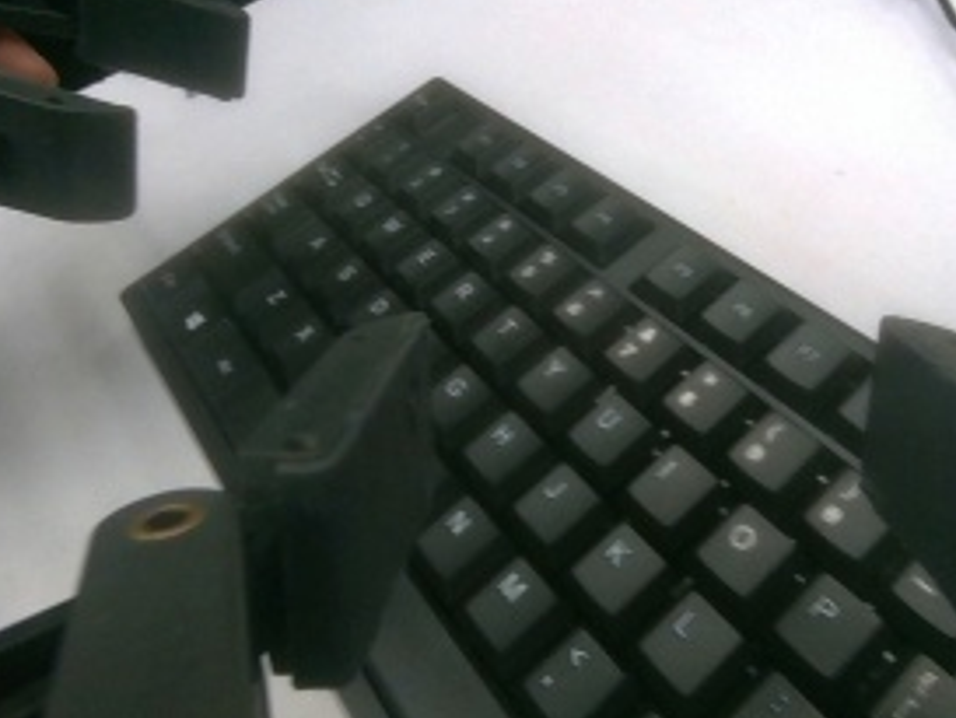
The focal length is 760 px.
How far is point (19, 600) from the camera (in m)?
0.189
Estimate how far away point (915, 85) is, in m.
0.244
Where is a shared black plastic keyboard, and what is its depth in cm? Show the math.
Pixel: (576, 439)
Edge pixels: (369, 671), (857, 335)
Size in the image = √((857 - 369)² + (671 - 335)²) = 592 px
True size ≈ 12.0 cm
Distance = focal length · true size / size in the image = 760 · 12.0 / 592 = 15.4 cm
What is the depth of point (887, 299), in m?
0.194
